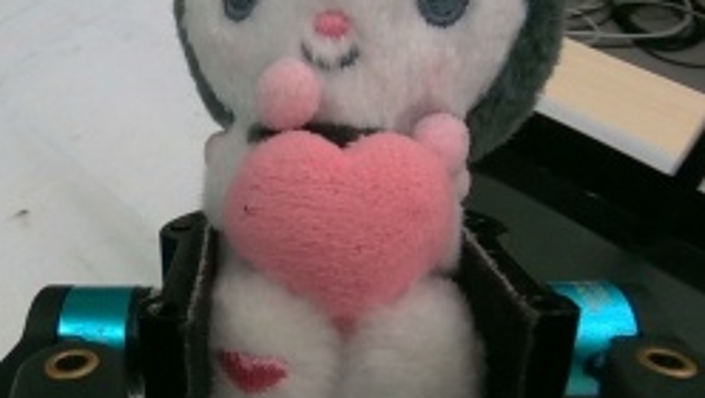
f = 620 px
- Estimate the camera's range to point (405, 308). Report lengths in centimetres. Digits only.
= 8.3
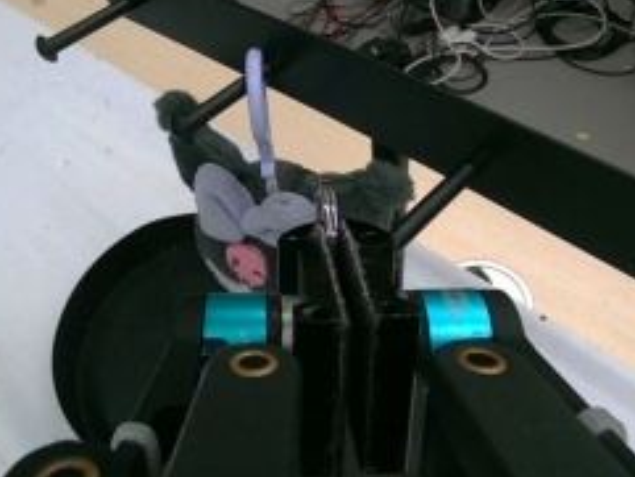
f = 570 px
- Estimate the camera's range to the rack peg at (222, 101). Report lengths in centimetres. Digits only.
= 15.6
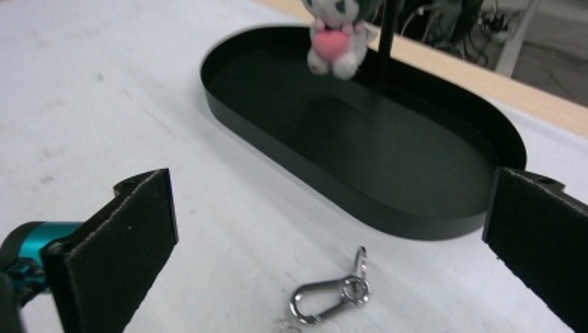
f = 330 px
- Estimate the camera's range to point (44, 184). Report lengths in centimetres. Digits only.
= 25.9
